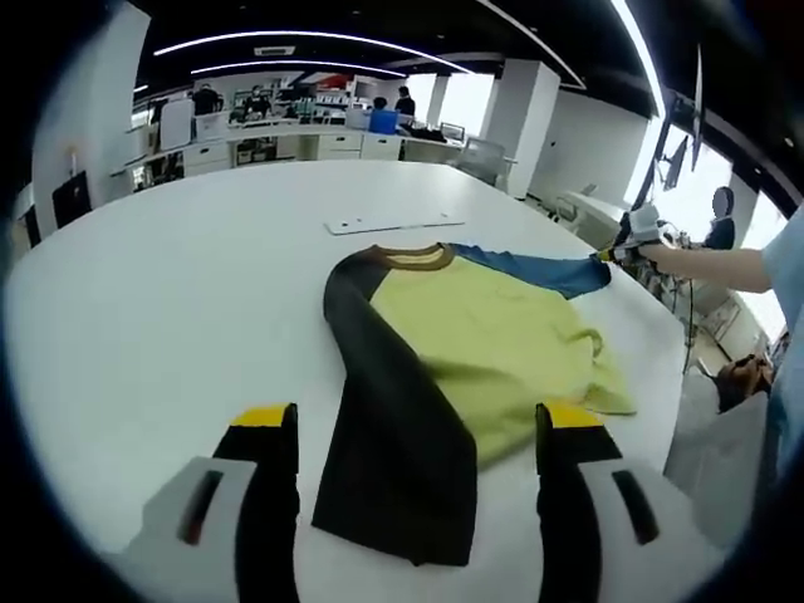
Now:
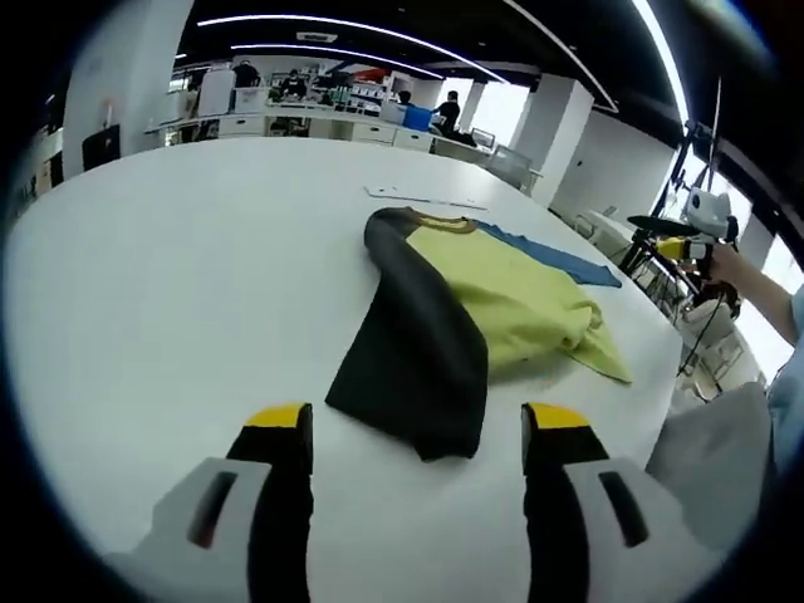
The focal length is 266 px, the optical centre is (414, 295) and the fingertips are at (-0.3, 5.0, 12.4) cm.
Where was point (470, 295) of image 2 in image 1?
[450, 373]
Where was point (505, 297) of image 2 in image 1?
[492, 370]
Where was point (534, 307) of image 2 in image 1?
[525, 376]
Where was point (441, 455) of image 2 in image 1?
[435, 561]
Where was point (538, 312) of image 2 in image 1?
[530, 384]
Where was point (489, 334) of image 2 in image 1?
[475, 424]
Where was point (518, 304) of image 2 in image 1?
[507, 378]
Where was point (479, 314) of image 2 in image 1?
[461, 398]
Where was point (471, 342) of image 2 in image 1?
[455, 433]
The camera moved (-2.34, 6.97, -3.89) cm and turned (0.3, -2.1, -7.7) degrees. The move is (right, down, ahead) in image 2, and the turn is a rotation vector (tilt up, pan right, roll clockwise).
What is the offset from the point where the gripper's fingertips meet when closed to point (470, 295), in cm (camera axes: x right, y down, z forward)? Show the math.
In image 1: (450, 373)
Lens distortion: small
With the camera's turn undone = (450, 373) rotated by (-0.3, 2.1, 7.7) degrees = (449, 380)
Parallax in y = 380 - 295 = 85 px
Pixels from centre = 380 - 295 = 85 px
Depth = (focal length * move down - pixels from centre * move ahead) / parallax = (266 * 6.97 - 85 * (-3.89)) / 85 = (1854.02 - (-330.65)) / 85 = 2184.67 / 85 = 25.7 cm
Right of the camera = (x - centre x) * depth / focal length = (470 - 414) * 25.7 / 266 = 5.4 cm
Down from the camera = (y - centre y) * depth / focal length = (295 - 295) * 25.7 / 266 = 0.0 cm
Offset = (right, down, depth) - fingertips = (5.4, 0.0, 25.7) - (-0.3, 5.0, 12.4) = (5.7, -5.0, 13.3) cm
Between the fingers? no
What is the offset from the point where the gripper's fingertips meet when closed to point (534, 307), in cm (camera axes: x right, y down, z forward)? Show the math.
In image 1: (525, 376)
Lens distortion: too large to triangulate
Depth: about 23.1 cm
Right of the camera: about 11.3 cm
Down from the camera: about 1.1 cm
Offset = (right, down, depth) - fingertips = (11.3, 1.1, 23.1) - (-0.3, 5.0, 12.4) = (11.6, -3.9, 10.7) cm
Between the fingers? no
